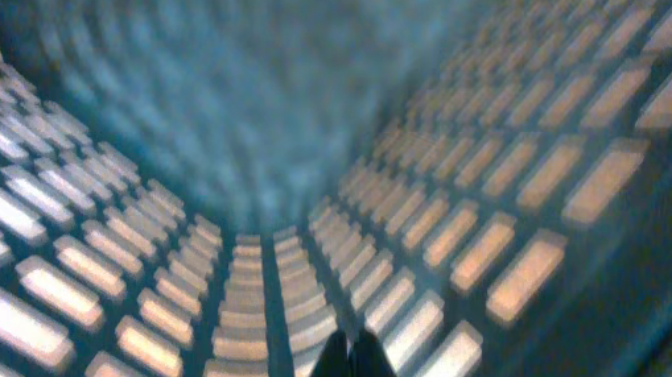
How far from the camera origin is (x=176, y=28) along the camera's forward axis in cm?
28.8

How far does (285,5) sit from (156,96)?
107 millimetres

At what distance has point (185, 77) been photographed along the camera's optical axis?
0.29m

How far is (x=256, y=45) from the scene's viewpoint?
0.30 m

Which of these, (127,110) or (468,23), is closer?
(127,110)

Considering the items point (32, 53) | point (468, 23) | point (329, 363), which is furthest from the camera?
point (468, 23)

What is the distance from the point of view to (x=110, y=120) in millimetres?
290

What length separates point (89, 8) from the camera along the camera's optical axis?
0.916ft

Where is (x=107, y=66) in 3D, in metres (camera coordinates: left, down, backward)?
(0.147, -0.079, -0.285)

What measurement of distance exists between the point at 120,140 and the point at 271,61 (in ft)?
0.37

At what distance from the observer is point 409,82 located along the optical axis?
1.046ft

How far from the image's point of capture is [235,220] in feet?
1.03

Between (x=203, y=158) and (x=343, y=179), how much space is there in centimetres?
9.9

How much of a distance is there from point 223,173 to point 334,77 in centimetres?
10.5

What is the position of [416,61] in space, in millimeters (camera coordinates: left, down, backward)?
(-60, -94, -318)

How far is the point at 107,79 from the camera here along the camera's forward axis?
287 millimetres

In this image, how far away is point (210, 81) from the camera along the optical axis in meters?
0.30

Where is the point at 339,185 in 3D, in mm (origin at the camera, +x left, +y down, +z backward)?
(-3, -2, -314)

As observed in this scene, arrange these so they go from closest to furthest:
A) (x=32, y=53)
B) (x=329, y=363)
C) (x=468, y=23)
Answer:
(x=329, y=363) < (x=32, y=53) < (x=468, y=23)

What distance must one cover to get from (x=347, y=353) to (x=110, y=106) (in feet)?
0.89

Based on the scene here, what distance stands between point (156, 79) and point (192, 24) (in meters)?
0.04

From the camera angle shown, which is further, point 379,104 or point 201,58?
point 379,104

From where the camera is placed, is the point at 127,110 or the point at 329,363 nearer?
the point at 329,363
